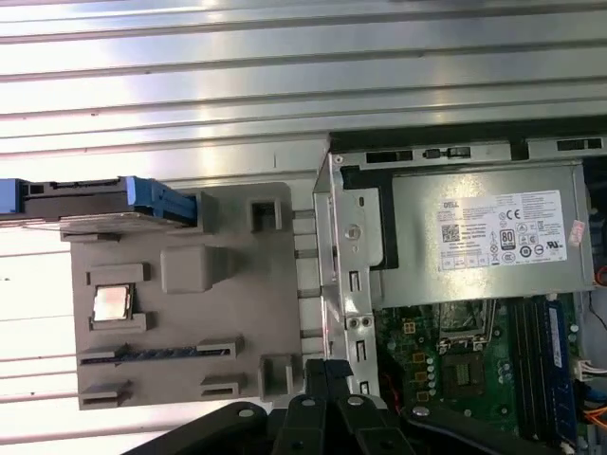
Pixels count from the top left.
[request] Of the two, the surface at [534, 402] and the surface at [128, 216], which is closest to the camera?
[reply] surface at [128, 216]
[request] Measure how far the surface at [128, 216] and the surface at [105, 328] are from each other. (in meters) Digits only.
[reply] 0.18
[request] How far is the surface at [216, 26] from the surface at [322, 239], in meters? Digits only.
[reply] 0.25
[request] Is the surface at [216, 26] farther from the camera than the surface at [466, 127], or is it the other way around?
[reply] surface at [216, 26]
